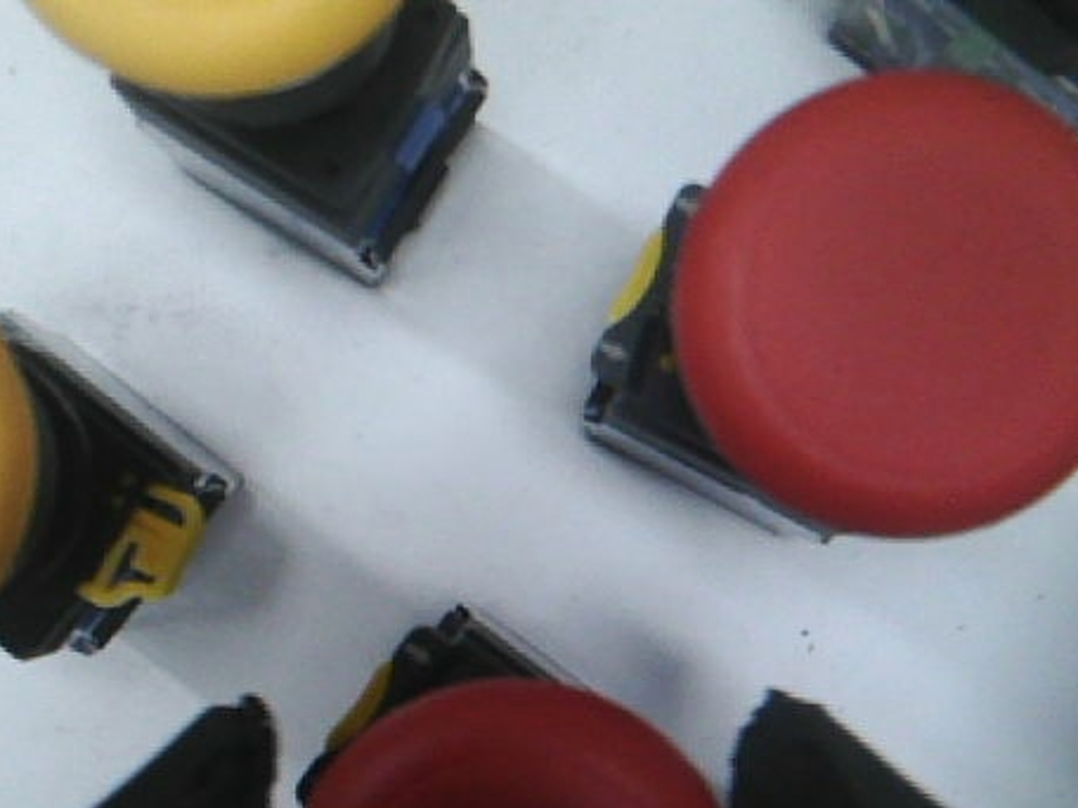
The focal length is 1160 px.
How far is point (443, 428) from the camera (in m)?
0.17
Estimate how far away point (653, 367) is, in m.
0.13
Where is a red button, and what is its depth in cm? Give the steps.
Pixel: (911, 301)
Opposite edges: (910, 74), (910, 535)
Span in the image = 535 - 74 = 461 px
Real span ≈ 3.7 cm
Distance = focal length * real span / span in the image = 1160 * 3.7 / 461 = 9.3 cm
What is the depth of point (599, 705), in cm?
9.6
